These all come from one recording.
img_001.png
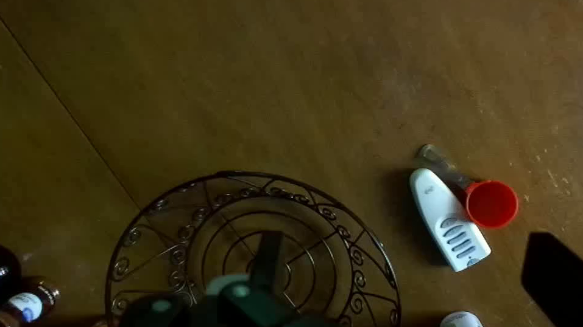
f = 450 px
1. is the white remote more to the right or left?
right
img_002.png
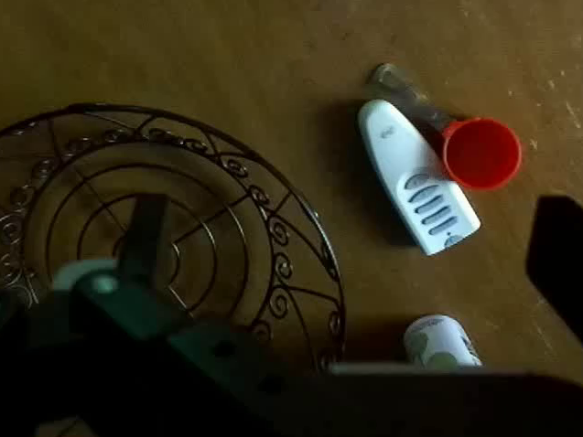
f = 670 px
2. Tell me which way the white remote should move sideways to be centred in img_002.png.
left
